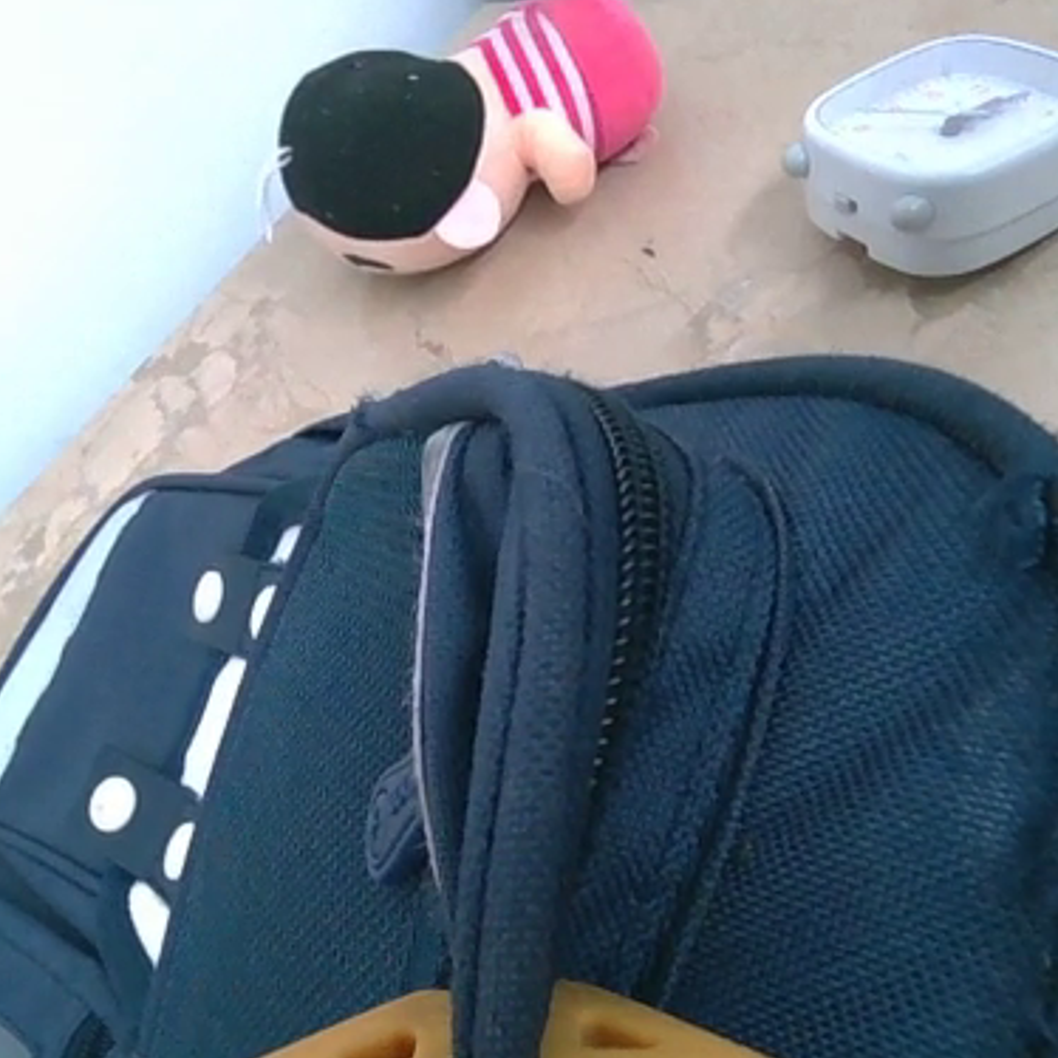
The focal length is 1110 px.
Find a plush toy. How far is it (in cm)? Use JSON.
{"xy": [414, 157], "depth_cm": 45.7}
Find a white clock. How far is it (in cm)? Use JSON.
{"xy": [966, 145], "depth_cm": 37.8}
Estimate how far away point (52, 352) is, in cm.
59.9
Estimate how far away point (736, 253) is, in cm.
45.2
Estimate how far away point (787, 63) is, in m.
0.522
